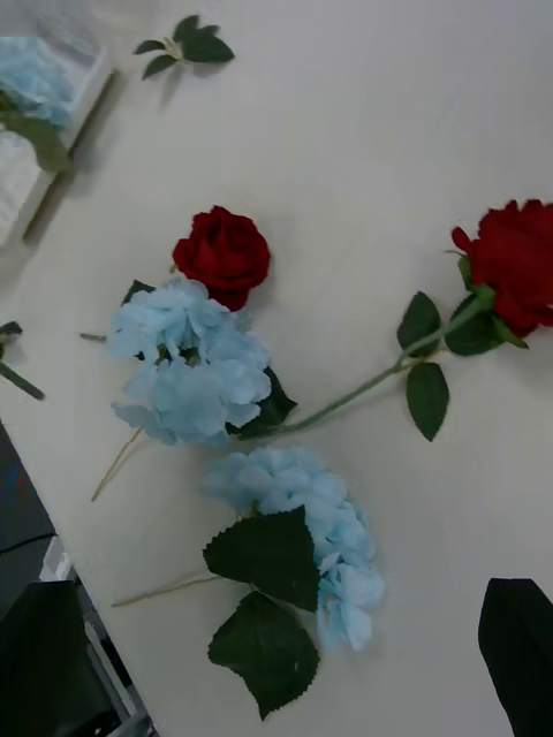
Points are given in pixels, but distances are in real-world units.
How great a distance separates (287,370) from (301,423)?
52mm

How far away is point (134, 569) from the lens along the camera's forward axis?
0.48m

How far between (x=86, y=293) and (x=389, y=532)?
48.3 cm

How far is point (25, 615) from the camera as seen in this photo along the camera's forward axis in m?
0.09

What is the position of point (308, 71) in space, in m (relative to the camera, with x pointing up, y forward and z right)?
(0.313, 0.470, 0.039)

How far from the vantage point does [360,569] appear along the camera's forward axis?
12.59 inches

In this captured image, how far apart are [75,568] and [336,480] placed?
0.36 metres

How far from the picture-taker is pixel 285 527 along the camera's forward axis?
0.31 meters

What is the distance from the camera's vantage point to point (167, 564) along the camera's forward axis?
0.46 meters

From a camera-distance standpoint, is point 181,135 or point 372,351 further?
point 181,135

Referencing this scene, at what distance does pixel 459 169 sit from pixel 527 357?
0.540 ft

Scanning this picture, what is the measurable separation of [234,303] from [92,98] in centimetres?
43.7

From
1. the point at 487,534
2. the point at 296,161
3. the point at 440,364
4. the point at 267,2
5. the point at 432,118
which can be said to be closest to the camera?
the point at 487,534

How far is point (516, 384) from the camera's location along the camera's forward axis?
318mm

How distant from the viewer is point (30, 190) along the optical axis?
659mm

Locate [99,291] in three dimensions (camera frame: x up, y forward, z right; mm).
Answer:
(103, 593, -224)

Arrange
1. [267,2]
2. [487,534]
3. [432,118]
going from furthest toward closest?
[267,2] → [432,118] → [487,534]

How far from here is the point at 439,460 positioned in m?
0.34

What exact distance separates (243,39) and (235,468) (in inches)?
19.69

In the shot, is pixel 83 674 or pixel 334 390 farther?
pixel 83 674

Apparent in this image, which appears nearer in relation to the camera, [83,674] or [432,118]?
[432,118]

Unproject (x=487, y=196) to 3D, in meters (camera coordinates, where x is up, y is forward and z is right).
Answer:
(0.136, 0.351, 0.170)

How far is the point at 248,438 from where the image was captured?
42.7 cm
